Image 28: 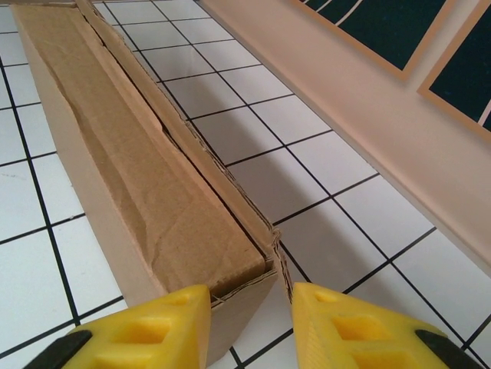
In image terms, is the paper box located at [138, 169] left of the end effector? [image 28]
Yes.
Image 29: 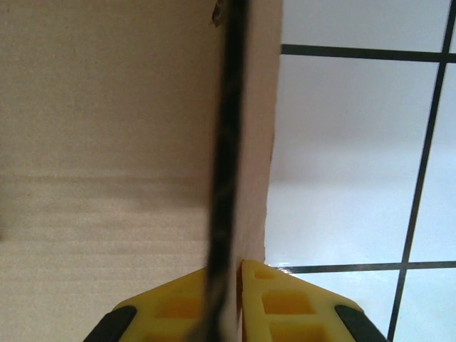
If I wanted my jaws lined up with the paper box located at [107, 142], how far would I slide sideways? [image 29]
Compared with the fingertips, the paper box located at [107, 142] sits off to the side by 5.1 centimetres to the left.
